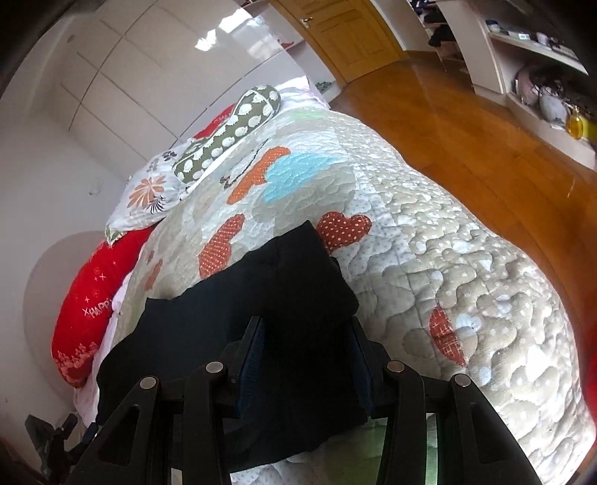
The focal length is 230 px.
**In this photo, does the spot at pixel (x=297, y=121) lie less than 30 centimeters from the point the shot was taken from? (yes/no)**
no

**Where in the image do you see the wooden floor, and how far from the camera (in cm)? If it isn't there, say 'NOT_FOUND'.**
(x=466, y=123), 79.4 centimeters

**In three-dimensional space, how far apart are the bed at (x=466, y=261) and the spot at pixel (x=391, y=90) (cm)? Number only. If it isn't there, say 'NOT_FOUND'.**
206.2

**Distance from the spot at pixel (x=430, y=256) to the spot at pixel (x=247, y=453) (cm)? Number only.**
17.1

